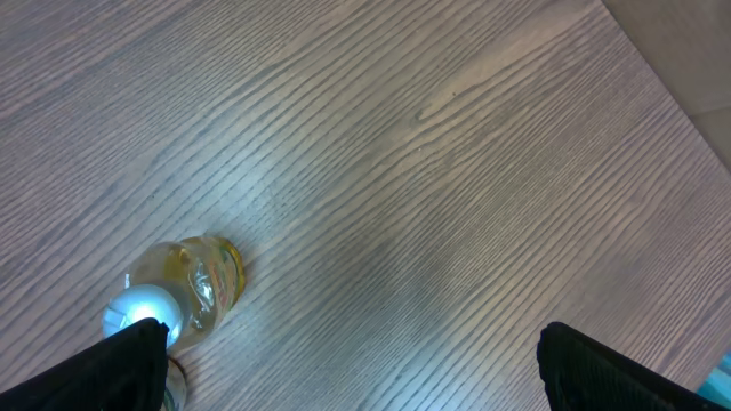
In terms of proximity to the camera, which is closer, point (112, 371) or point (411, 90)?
point (112, 371)

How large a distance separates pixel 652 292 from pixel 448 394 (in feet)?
0.822

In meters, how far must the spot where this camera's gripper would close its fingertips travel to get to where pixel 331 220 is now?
0.243

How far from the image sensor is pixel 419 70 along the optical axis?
1.176ft

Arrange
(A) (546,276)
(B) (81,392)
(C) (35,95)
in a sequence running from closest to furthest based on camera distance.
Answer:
(B) (81,392) → (C) (35,95) → (A) (546,276)

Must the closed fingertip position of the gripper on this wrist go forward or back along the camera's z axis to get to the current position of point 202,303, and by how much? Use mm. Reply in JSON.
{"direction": "forward", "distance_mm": 104}

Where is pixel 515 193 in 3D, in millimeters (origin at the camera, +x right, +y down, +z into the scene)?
(154, -11, 370)

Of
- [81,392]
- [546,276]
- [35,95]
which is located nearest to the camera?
[81,392]

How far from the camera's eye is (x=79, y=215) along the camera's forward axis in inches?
11.71

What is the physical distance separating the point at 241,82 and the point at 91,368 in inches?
11.76

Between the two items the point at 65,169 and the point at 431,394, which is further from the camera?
the point at 431,394

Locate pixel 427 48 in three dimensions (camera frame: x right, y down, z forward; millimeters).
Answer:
(64, -152, 361)

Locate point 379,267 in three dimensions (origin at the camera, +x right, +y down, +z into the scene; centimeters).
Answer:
(1.6, 5.8, 34.1)

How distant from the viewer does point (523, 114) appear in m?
0.377

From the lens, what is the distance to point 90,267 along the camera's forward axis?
0.297 meters

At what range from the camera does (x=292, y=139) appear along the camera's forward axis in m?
0.333

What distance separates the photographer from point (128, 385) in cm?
7.9

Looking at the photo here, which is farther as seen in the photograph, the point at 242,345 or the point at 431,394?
the point at 431,394

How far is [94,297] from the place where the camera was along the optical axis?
29.6 centimetres

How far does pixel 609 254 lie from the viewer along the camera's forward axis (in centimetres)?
38.7

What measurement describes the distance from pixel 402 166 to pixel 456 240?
88 mm

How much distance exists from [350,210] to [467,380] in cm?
19.7

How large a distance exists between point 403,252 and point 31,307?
1.003 ft

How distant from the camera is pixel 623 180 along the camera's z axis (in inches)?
15.54

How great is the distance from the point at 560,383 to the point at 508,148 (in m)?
0.318

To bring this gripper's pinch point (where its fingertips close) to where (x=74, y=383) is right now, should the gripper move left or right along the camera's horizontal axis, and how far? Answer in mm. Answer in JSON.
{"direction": "left", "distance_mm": 50}

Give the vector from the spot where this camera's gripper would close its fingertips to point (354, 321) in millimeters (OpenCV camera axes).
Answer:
(-7, 71, 239)
